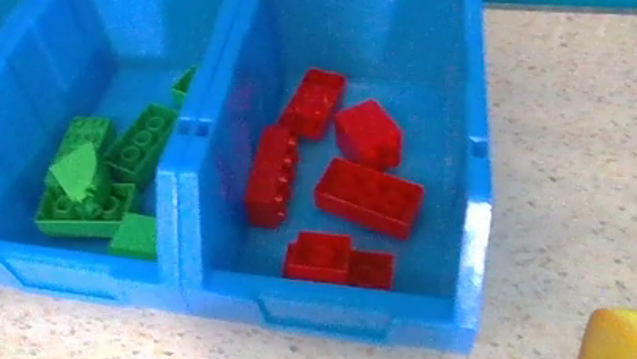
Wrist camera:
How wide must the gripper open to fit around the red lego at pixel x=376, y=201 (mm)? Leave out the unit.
36

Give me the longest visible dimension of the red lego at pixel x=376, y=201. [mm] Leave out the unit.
64

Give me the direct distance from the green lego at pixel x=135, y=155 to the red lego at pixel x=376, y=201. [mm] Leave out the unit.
174

